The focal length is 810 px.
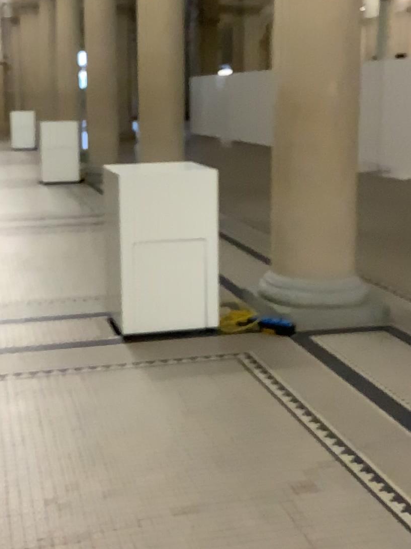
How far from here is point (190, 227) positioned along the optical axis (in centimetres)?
488

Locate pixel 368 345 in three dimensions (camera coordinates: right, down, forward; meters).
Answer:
(0.91, 0.39, 4.71)

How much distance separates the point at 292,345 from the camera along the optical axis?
474cm

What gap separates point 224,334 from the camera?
4.94m

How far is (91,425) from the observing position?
3.65 m

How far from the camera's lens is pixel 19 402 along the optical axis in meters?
3.89

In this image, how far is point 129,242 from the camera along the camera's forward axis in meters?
4.78

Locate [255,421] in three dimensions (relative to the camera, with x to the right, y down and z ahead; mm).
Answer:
(216, 651, 3730)

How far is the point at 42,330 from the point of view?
4901 millimetres

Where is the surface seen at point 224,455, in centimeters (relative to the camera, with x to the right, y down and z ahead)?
(7, 73, 339)

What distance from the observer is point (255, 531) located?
283cm

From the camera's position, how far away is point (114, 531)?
2812mm
